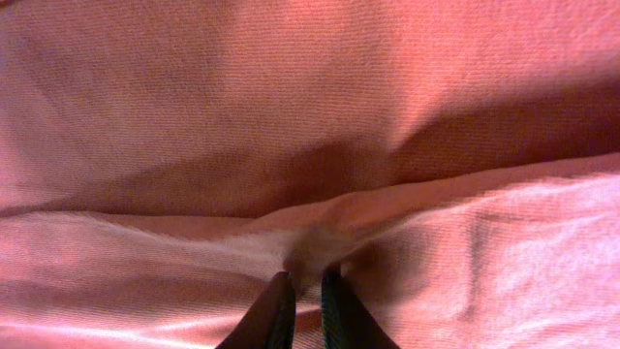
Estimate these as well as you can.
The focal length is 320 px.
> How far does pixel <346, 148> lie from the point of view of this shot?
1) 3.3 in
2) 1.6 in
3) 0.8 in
1)
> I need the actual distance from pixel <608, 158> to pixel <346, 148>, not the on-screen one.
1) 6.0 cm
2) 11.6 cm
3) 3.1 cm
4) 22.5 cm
1)
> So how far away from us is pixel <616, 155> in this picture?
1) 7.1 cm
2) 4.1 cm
1)
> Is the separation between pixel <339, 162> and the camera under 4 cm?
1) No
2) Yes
1)
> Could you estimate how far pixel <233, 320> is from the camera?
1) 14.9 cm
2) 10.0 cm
2)
